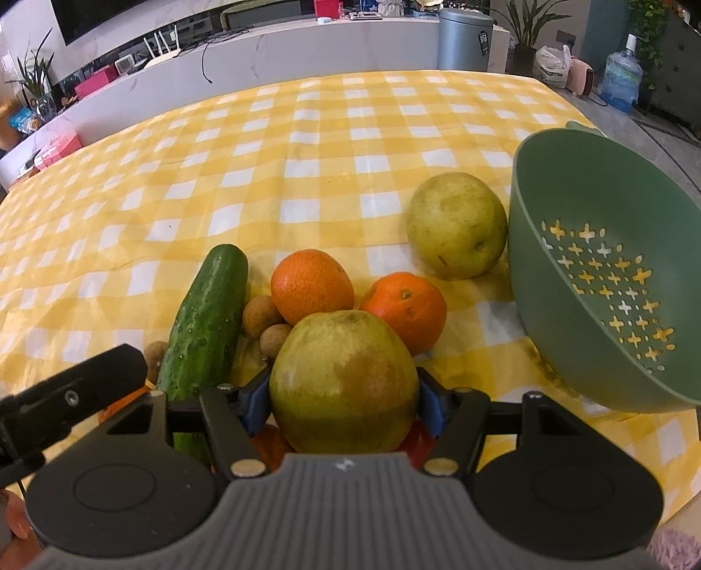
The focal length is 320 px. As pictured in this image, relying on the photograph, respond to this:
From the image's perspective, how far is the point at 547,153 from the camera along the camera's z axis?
16.9 centimetres

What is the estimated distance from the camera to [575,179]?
0.618ft

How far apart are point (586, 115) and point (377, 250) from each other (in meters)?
1.871

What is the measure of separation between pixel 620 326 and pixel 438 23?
5.384 ft

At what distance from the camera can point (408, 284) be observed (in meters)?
0.162

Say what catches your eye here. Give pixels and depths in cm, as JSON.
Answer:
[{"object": "yellow-and-white checked tablecloth", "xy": [307, 145], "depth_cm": 30.3}, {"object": "large green-yellow pear", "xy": [344, 382], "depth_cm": 10.0}, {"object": "green colander", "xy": [548, 211], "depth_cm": 20.9}, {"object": "cucumber", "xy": [206, 320], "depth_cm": 16.2}]

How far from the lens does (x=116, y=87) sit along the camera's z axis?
115.6 centimetres

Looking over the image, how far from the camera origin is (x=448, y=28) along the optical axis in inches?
40.92

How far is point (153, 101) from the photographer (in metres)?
1.279

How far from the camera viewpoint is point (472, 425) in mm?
73

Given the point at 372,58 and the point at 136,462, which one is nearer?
the point at 136,462

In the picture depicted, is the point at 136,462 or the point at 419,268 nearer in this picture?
the point at 136,462

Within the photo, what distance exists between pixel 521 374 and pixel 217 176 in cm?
30.1

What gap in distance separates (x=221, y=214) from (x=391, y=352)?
0.677 ft

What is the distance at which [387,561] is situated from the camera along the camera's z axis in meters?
0.034

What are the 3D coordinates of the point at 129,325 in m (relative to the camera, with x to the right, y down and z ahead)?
(-0.157, 0.023, 0.201)

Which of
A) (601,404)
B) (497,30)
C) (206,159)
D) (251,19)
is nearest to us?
(601,404)

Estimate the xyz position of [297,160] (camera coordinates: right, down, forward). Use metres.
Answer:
(-0.045, -0.124, 0.288)
